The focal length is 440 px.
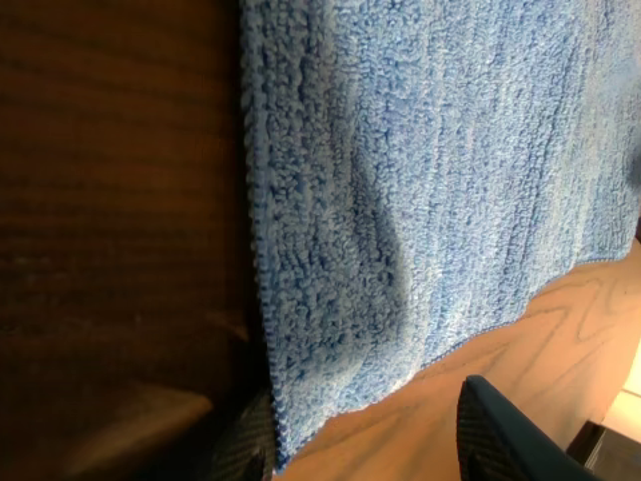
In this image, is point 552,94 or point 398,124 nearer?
point 398,124

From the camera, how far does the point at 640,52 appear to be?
212 millimetres

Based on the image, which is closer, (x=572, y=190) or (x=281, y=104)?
(x=281, y=104)

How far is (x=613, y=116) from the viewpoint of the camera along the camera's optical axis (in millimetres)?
203

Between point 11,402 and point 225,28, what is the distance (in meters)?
0.06

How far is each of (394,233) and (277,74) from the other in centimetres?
4.6

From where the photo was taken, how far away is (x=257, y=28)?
2.74 inches

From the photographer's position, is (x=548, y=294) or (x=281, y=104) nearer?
(x=281, y=104)

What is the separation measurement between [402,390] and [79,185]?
118 millimetres

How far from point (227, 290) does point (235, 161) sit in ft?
0.08

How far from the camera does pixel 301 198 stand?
8.1cm

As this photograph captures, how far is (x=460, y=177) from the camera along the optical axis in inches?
4.62

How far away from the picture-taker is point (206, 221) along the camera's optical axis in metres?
0.08

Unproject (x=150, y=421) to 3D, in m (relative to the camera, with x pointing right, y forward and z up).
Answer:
(-0.031, 0.081, -0.033)

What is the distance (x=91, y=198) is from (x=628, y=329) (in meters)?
0.68

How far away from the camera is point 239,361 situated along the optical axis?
0.09m

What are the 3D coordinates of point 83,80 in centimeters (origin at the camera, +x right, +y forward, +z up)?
(-3.1, 6.1, 2.1)

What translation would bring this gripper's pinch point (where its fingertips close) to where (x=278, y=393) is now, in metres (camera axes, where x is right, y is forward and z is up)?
(-0.017, -0.007, 0.003)

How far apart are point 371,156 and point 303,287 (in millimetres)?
31

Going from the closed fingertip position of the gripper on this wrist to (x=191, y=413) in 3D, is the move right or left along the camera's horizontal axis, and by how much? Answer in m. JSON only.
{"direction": "left", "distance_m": 0.034}

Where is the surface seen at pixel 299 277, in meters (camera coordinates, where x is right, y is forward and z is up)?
(-0.004, 0.085, -0.007)

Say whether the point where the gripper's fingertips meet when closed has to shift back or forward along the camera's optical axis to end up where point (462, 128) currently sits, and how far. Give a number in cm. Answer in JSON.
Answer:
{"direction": "forward", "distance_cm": 1.8}

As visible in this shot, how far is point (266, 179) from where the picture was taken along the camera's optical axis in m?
0.08

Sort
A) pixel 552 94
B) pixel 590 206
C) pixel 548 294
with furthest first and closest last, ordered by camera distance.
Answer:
1. pixel 548 294
2. pixel 590 206
3. pixel 552 94

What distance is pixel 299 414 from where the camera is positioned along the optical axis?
0.305 feet

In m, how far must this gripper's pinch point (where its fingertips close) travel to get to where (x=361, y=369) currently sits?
0.01

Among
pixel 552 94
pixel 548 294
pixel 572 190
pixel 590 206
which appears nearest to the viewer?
pixel 552 94
